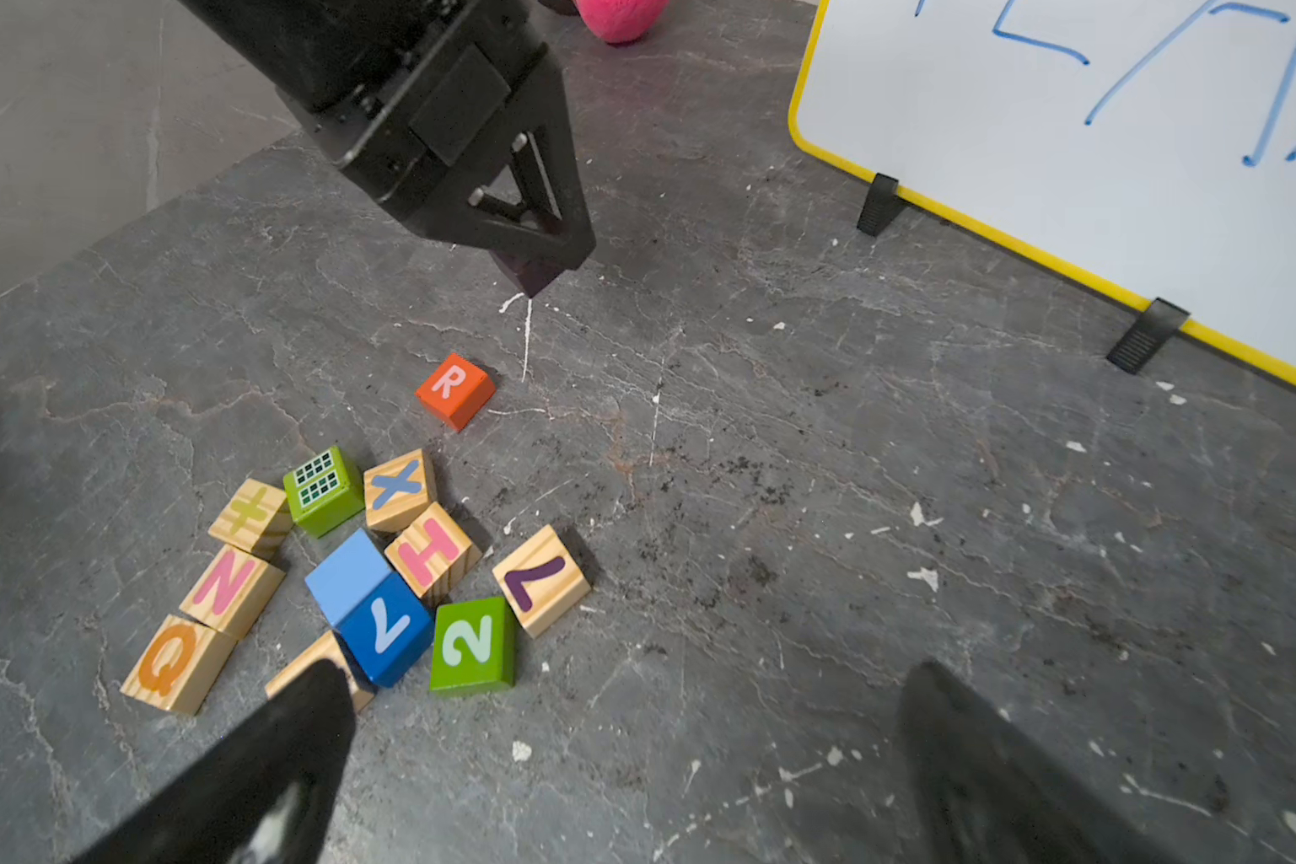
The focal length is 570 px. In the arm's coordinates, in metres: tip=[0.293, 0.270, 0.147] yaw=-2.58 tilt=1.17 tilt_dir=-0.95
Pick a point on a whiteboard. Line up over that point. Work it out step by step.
Whiteboard: at (1166, 85)
Where the gripper would land: (689, 782)
Error right in the image ≈ 0.215 m
Error up in the image ≈ 0.210 m
Image right, in the arm's axes = (cos(yaw), sin(yaw)) = (cos(-2.58), sin(-2.58)) = (-0.846, -0.533)
Image up, in the arm's axes = (-sin(yaw), cos(yaw)) = (0.533, -0.846)
Move = error right × image right + error up × image up = 0.215 × (-0.846, -0.533) + 0.210 × (0.533, -0.846) = (-0.070, -0.292) m
New position = tip + move = (0.293, 0.270) + (-0.070, -0.292) = (0.223, -0.022) m
Length of the move = √((-0.070)² + (-0.292)²) = 0.300 m
Already lined up (within 0.02 m)? 0.300 ≥ 0.02, so no
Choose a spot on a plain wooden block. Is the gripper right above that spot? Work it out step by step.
Plain wooden block: at (233, 591)
Where the gripper would land: (689, 782)
Error right in the image ≈ -0.199 m
Error up in the image ≈ 0.066 m
Image right, in the arm's axes = (cos(yaw), sin(yaw)) = (cos(-2.58), sin(-2.58)) = (-0.846, -0.533)
Image up, in the arm's axes = (-sin(yaw), cos(yaw)) = (0.533, -0.846)
Move = error right × image right + error up × image up = -0.199 × (-0.846, -0.533) + 0.066 × (0.533, -0.846) = (0.204, 0.050) m
New position = tip + move = (0.293, 0.270) + (0.204, 0.050) = (0.497, 0.320) m
Length of the move = √(0.204² + 0.050²) = 0.210 m
Lined up (within 0.02 m)? 0.210 ≥ 0.02, so no
